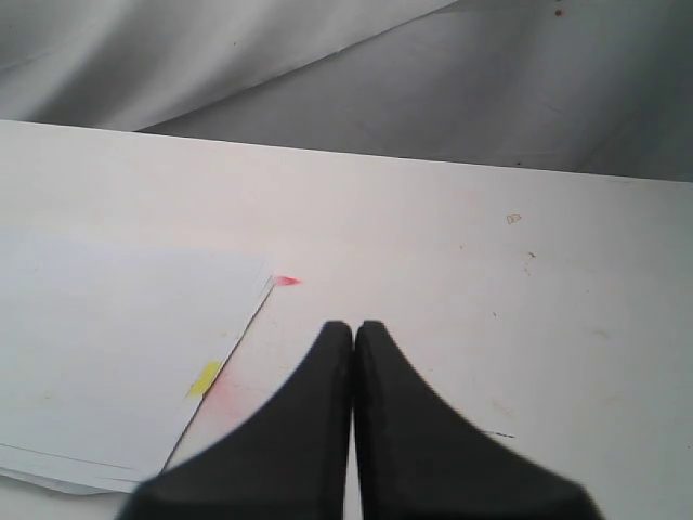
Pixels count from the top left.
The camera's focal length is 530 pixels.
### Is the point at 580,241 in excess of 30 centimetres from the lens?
Yes.

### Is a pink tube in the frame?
No.

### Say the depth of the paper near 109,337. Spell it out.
Thirty-nine centimetres.

